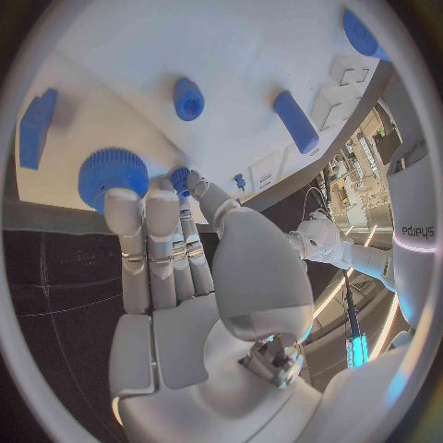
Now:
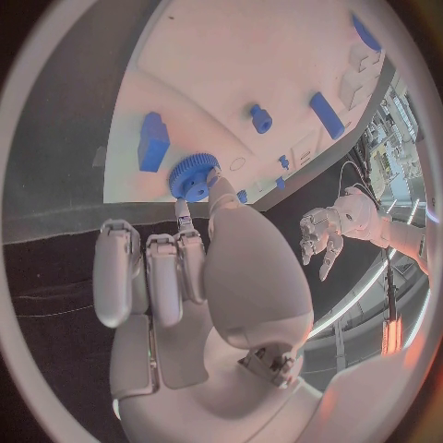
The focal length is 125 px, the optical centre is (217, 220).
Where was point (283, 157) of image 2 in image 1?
[240, 176]
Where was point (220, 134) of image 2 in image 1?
[142, 127]
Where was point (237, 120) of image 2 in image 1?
[156, 103]
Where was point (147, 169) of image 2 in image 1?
moved
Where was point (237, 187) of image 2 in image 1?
[182, 205]
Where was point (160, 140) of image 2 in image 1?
moved
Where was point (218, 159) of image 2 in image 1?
[146, 164]
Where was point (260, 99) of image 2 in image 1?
[192, 72]
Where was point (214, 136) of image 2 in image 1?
[134, 129]
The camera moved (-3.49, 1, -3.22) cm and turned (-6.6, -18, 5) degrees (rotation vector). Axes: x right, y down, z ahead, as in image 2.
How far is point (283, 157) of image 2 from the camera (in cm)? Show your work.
In image 1: (240, 176)
Lens distortion: too large to triangulate
Depth by eye ≈ 19.2 cm
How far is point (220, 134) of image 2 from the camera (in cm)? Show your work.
In image 1: (142, 127)
Lens distortion: too large to triangulate
Depth by eye ≈ 10.5 cm
